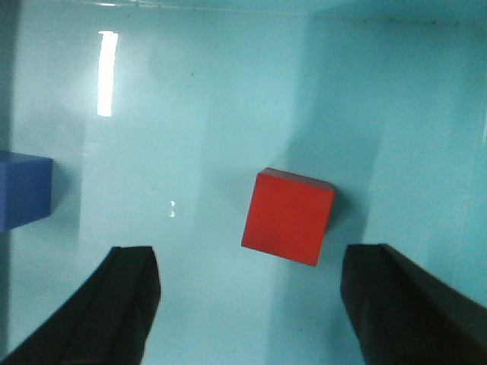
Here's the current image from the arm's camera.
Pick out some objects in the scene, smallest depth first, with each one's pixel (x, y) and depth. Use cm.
- red cube: [288, 214], 16.7 cm
- blue cube: [25, 179], 19.5 cm

